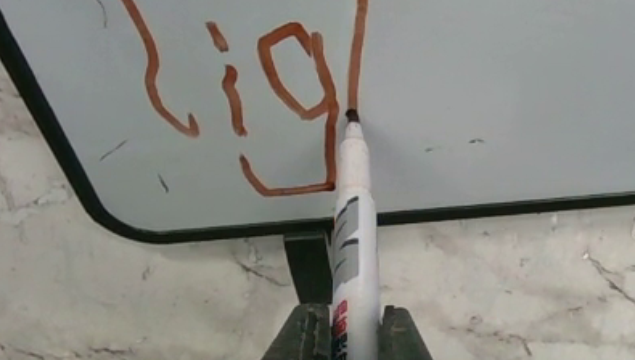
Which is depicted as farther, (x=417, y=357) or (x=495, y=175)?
(x=495, y=175)

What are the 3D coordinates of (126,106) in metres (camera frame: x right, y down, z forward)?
(-0.051, -0.019, 0.194)

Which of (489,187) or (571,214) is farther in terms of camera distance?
(571,214)

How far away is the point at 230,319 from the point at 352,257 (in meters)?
0.110

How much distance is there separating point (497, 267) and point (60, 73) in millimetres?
152

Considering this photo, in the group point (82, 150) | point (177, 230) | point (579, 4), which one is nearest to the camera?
point (579, 4)

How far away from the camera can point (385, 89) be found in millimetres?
189

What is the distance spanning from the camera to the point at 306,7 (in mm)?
173

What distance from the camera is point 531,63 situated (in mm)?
182

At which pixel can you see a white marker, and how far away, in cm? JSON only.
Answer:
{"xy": [351, 232], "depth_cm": 15.6}

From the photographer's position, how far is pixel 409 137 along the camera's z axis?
0.201m

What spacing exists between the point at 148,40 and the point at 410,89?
0.223ft

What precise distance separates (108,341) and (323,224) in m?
0.091

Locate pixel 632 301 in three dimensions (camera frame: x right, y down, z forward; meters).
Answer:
(0.112, 0.043, 0.236)

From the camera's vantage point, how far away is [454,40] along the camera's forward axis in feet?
0.584

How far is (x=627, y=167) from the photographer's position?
0.680ft

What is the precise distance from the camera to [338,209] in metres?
0.165

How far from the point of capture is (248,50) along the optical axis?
0.182 m
